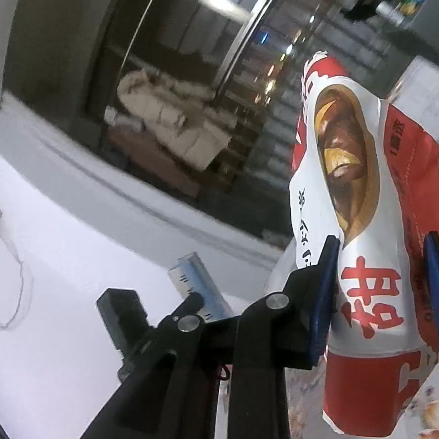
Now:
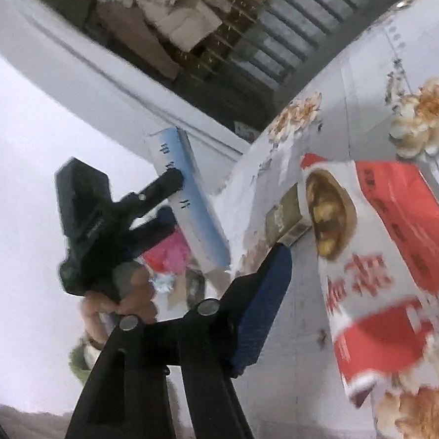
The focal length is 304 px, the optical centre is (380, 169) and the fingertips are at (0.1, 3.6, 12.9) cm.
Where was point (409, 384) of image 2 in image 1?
[434, 422]
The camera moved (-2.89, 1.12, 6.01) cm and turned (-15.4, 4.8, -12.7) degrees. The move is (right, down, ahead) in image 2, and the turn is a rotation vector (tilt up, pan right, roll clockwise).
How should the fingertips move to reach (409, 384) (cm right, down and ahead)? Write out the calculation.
Same point in image 1: (434, 422)
Lens distortion: too large to triangulate
Estimated depth ≈ 14.9 cm
Right of the camera ≈ 1.7 cm
Down from the camera ≈ 12.9 cm
Offset = (right, down, depth) - fingertips = (1.7, 12.9, 14.9) - (0.1, 3.6, 12.9) = (1.6, 9.3, 2.0) cm
If I closed now, would that point be between the fingertips? no
